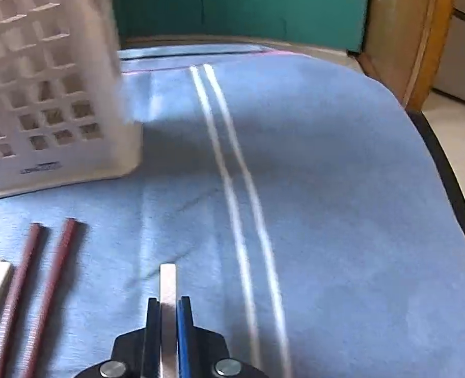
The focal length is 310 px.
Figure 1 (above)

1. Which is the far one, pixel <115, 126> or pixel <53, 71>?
pixel <115, 126>
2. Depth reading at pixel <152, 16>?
59.4 in
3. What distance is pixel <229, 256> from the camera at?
6.4 in
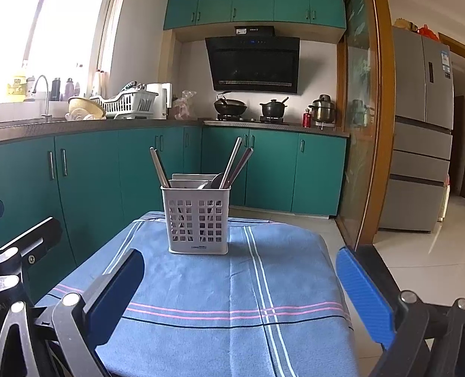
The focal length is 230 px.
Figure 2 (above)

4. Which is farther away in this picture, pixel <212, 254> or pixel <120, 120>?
pixel <120, 120>
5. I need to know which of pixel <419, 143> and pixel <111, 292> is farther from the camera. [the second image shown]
pixel <419, 143>
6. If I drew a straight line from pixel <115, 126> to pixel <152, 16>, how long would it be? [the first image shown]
65.0 in
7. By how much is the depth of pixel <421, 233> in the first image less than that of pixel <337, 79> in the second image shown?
75.2 in
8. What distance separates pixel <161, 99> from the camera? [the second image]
56.0 in
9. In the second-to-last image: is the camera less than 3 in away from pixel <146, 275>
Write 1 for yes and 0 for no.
0
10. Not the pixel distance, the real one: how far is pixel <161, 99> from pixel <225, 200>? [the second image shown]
48.0 in
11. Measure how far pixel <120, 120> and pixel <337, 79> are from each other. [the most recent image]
84.9 in
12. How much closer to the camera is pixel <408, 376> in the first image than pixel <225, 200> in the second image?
14.2 in
